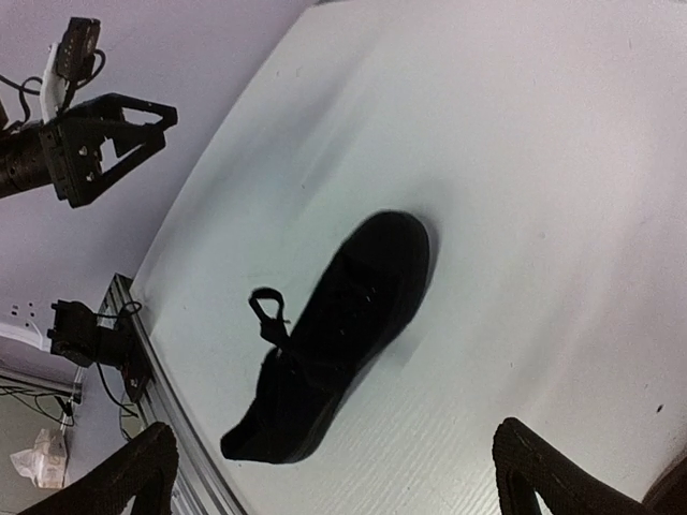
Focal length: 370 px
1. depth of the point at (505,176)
Approximately 28.5 centimetres.
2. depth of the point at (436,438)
Approximately 24.5 centimetres.
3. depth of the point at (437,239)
Approximately 30.5 centimetres.
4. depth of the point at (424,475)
Approximately 23.8 centimetres.
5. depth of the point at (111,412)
Approximately 54.7 centimetres.
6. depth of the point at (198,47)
Approximately 59.8 centimetres.
